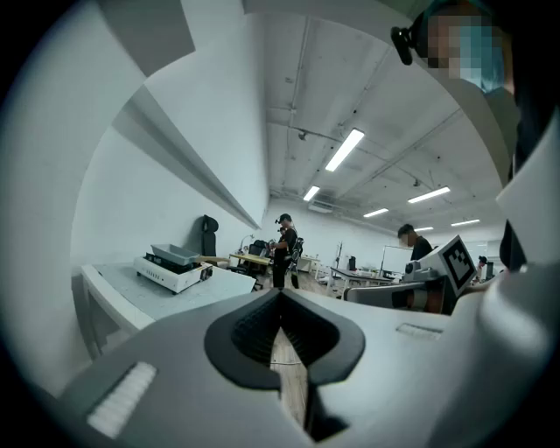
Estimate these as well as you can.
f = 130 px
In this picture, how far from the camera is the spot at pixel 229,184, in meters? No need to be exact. Approximately 1.33 meters
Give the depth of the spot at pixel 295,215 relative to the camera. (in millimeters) Approximately 5050 millimeters
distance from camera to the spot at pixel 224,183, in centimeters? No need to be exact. Approximately 121 centimeters
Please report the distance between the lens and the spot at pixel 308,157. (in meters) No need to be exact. Approximately 2.97 meters
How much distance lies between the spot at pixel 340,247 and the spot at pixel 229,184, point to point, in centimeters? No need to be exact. Approximately 477 centimeters
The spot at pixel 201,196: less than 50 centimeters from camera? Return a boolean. False
